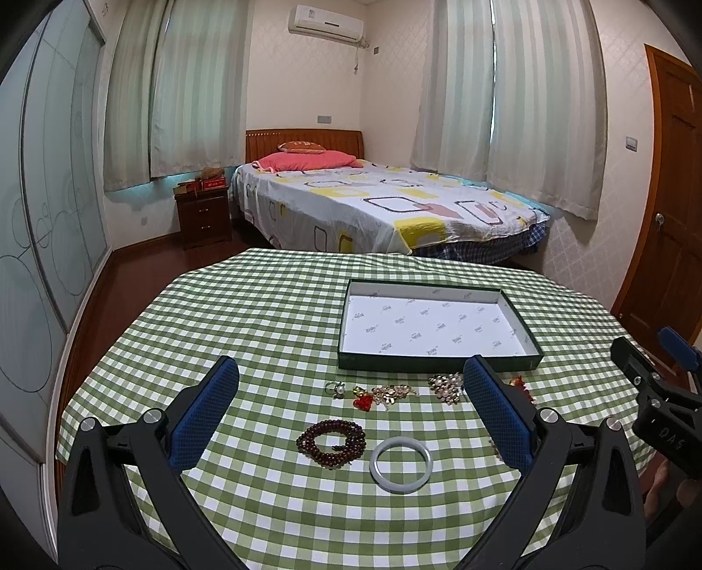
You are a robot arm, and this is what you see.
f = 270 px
Seen from the camera, the beads near x=331, y=442 lie at a depth of 268 mm.
From the beads near x=331, y=442 to the matt woven tablecloth near x=263, y=316 it is 270 mm.
Out of the cardboard box near x=439, y=363 and the matt woven tablecloth near x=263, y=316, closest to the camera is the cardboard box.
Straight-line distance, the point at x=159, y=475 to the cardboard box near x=439, y=363: 359 mm.
From the camera's viewpoint, the farther of the point at x=389, y=466 and the point at x=163, y=215 is the point at x=163, y=215.
The photo places the point at x=159, y=475 at a depth of 41 mm.
From the viewpoint, the point at x=330, y=118 is farther than the point at x=539, y=334 by approximately 2159 mm.
